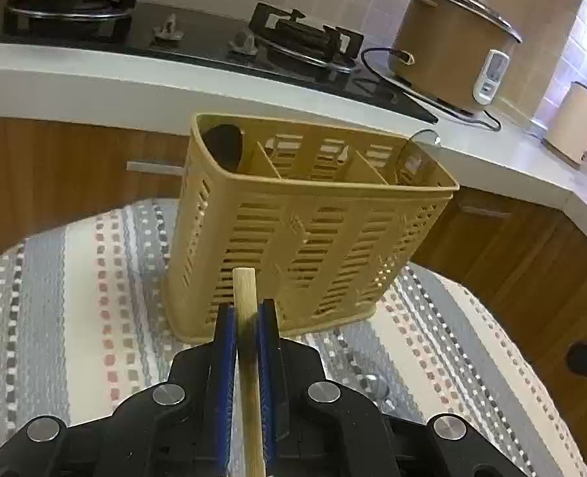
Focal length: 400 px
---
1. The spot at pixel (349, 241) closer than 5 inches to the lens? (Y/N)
N
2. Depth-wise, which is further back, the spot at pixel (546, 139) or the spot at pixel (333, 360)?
the spot at pixel (546, 139)
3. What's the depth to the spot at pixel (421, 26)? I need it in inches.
28.6 inches
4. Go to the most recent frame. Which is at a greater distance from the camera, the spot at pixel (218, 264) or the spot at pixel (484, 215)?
the spot at pixel (484, 215)
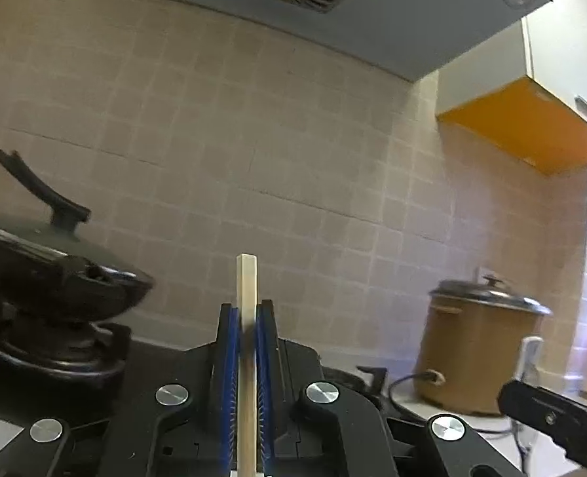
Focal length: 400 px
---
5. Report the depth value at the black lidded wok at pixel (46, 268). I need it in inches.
14.1 inches
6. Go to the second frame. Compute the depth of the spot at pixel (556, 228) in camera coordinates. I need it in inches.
44.4 inches
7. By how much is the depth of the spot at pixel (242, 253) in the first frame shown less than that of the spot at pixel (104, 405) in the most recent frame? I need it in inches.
5.8 inches
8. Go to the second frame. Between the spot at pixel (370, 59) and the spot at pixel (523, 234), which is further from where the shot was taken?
the spot at pixel (523, 234)
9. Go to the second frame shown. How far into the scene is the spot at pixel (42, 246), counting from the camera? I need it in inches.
14.2 inches
